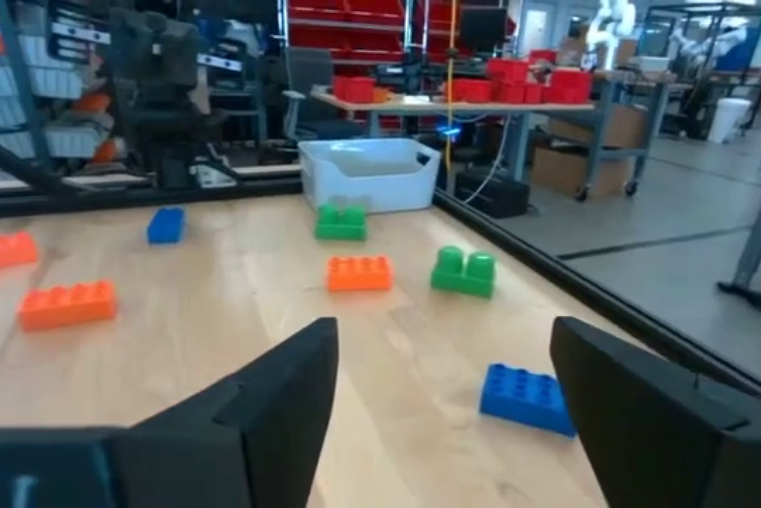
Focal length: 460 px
1. Camera distance of the blue block @ [522, 400]?
About 29.8 cm from the camera.
2. Looking down the gripper's axis, how far ahead of the tips is the green block @ [462, 277]?
Roughly 32.3 cm ahead of the tips.
3. how far left or right do the fingers have to go to be in line with the orange block @ [62, 305]
29.0 cm to the left, more or less.
4. Move the end effector until it points at the blue block @ [522, 400] — how far in each direction, sideways and vertical?
Slide 6.9 cm to the right and 13.7 cm down.
5. does the tool need to go right to center on the green block @ [462, 277]
Yes or no?
yes
6. how much further does the gripper need to advance to be level with the orange block @ [62, 305]
Around 23.6 cm to go.
